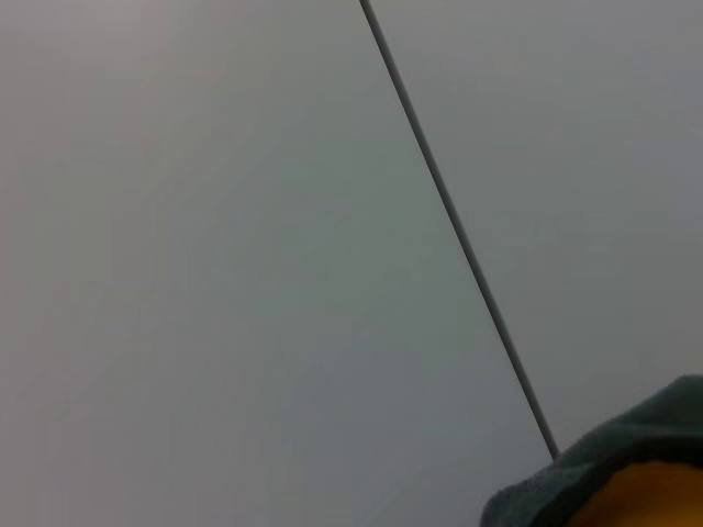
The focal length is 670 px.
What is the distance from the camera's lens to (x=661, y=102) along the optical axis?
1.136ft

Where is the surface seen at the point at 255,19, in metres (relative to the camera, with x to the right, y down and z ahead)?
(-0.043, -0.121, 0.328)

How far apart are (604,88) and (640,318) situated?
0.389ft

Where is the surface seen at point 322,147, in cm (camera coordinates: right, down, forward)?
(-1.0, -5.7, 31.8)

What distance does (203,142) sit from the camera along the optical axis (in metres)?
0.312

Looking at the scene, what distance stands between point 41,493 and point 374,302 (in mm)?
158

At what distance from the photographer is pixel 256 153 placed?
313 millimetres

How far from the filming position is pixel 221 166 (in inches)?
12.21

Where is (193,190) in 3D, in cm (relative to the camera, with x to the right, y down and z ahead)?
(-6.9, -3.5, 30.6)

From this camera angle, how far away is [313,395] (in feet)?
0.957

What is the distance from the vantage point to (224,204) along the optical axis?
30.6 cm

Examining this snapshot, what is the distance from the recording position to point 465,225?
31.9 cm

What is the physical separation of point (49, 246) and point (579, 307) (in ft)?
0.791

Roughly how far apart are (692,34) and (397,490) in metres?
0.282

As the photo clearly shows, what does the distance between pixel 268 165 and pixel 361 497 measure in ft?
0.506

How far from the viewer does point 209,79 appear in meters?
0.319

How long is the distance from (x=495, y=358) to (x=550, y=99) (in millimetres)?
135

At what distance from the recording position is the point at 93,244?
11.66 inches
